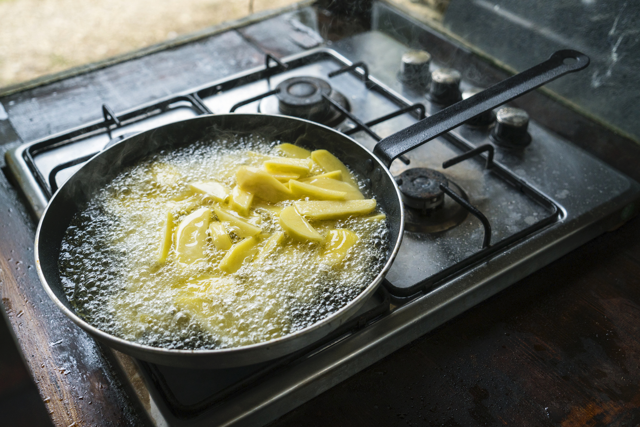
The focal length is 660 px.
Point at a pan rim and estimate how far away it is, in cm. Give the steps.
Location: (241, 348)
Edges: (49, 297), (400, 240)
Apparent size = sqrt((400 - 49)^2 + (297 - 240)^2) = 356 px
True size ≈ 24.0 cm
Depth = focal length * true size / apparent size = 660 * 24.0 / 356 = 44.5 cm
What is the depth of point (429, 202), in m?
0.61
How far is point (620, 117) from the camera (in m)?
0.75
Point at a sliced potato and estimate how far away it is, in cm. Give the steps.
Location: (334, 209)
Edges: (298, 210), (375, 207)
Apparent size = sqrt((375 - 298)^2 + (210 - 207)^2) = 77 px
True size ≈ 6.6 cm
Depth = focal length * true size / apparent size = 660 * 6.6 / 77 = 56.6 cm
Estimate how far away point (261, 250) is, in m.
0.54
